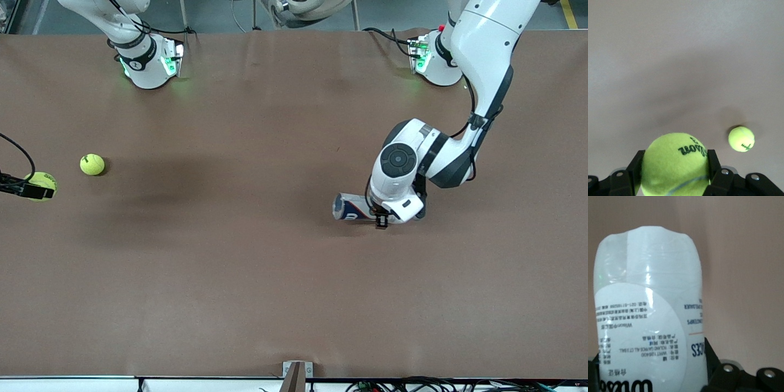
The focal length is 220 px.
- tool-frame planar fingertip move to the can at x=647, y=326 (centimeters; positive means right and up): [-0.1, 4.3]
- camera depth of the can at x=647, y=326 (centimeters): 10.0
